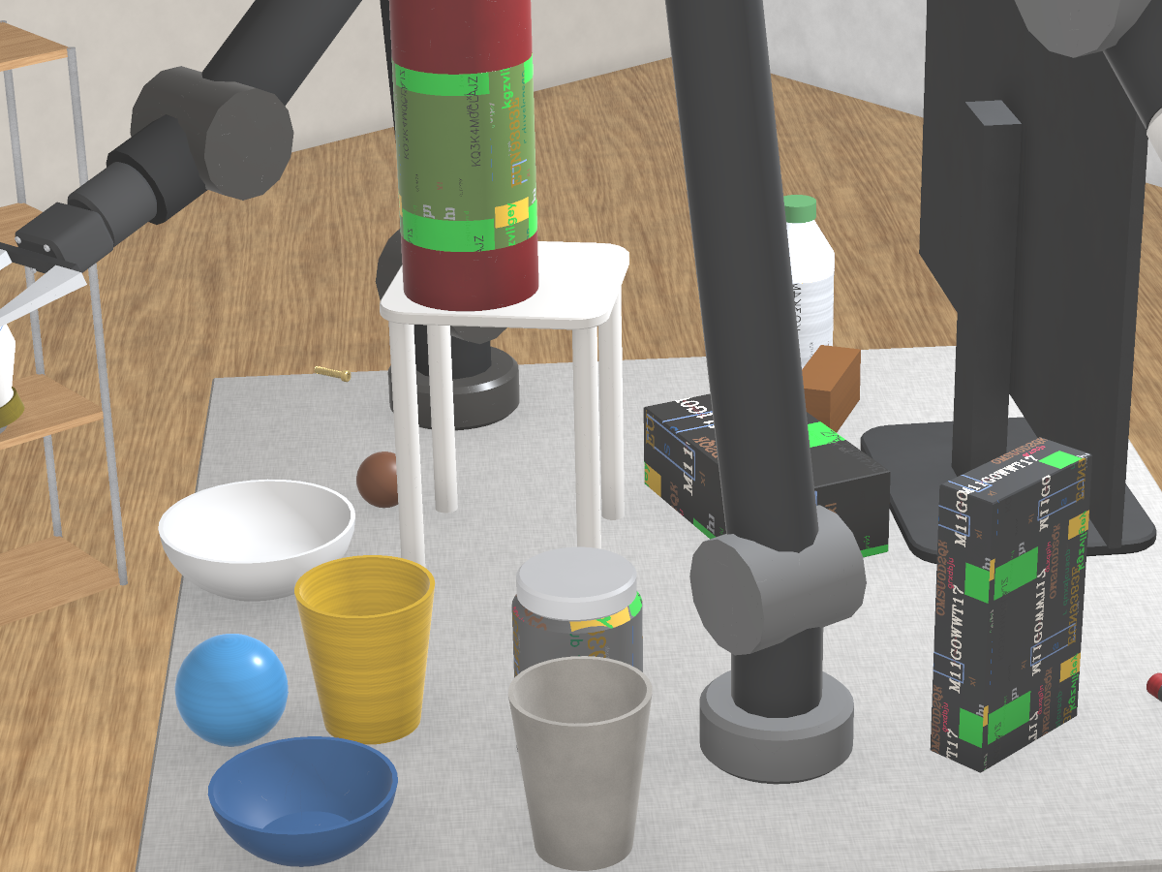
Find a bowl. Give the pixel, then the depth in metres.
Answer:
(256,536), 1.849 metres

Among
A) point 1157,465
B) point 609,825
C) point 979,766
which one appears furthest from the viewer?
point 1157,465

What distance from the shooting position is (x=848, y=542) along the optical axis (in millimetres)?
1541

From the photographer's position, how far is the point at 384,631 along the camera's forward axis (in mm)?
1570

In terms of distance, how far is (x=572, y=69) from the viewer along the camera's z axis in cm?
579.8

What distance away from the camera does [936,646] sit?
1.560 meters

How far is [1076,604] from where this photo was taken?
5.206 feet

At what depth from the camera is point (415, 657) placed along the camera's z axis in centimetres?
159.6

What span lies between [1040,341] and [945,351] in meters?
0.395

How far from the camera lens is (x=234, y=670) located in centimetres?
157.6

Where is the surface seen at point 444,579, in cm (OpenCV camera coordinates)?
(-9.1, 9.6, 180.9)

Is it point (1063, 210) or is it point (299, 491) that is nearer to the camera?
point (1063, 210)

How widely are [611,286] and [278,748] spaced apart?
1.306 feet

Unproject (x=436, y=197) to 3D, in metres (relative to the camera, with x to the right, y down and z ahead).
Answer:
(-0.090, -0.149, 1.690)

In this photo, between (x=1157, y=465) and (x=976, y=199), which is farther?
(x=1157, y=465)

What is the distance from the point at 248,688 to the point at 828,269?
69.4 cm

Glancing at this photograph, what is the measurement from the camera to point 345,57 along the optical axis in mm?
5404

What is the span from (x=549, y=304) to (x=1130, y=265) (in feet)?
1.226
